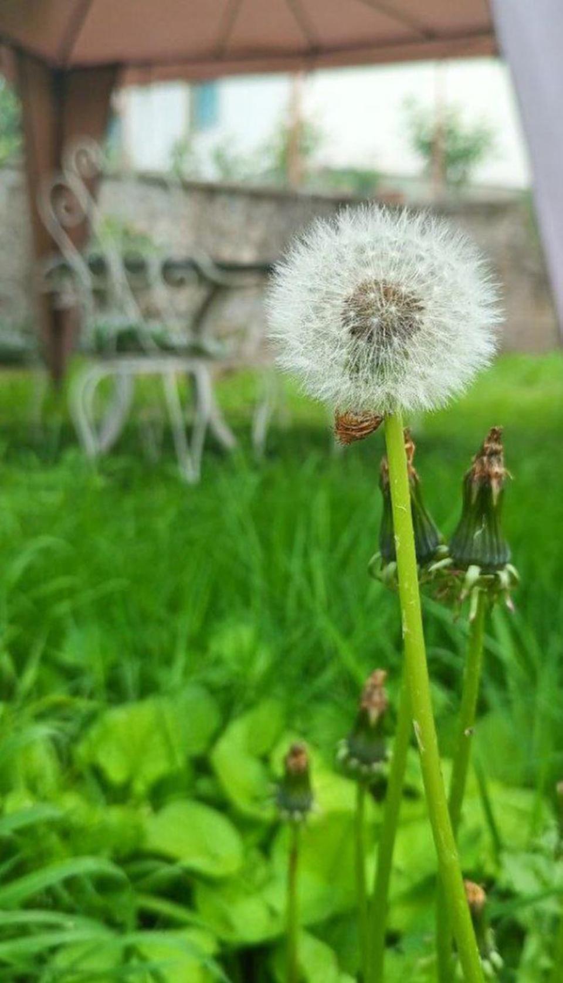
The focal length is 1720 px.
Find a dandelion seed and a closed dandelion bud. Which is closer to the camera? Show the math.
Dandelion seed: at (382, 312), depth ≈ 32.5 cm
Closed dandelion bud: at (482, 510), depth ≈ 36.2 cm
Depths: 32.5 < 36.2
Closer: dandelion seed
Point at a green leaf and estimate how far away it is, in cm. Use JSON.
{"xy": [151, 737], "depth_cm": 57.8}
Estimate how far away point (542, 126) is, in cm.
68.7
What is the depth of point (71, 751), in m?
0.583
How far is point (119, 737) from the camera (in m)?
0.575
